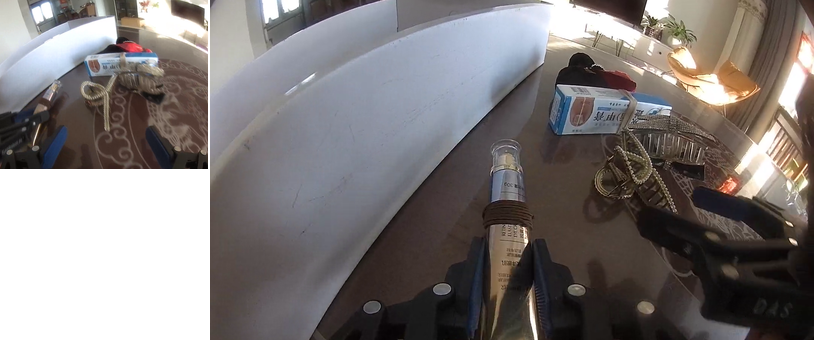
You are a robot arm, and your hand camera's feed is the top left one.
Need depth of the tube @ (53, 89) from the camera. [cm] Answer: Close to 17.6 centimetres.
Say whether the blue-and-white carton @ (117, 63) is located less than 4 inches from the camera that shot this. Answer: no
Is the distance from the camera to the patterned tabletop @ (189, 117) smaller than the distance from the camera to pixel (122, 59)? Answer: yes
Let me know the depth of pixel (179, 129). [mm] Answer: Roughly 109 millimetres.
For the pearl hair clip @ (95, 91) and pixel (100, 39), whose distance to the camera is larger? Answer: pixel (100, 39)
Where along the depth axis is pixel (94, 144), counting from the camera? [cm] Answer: Around 12.0 centimetres.
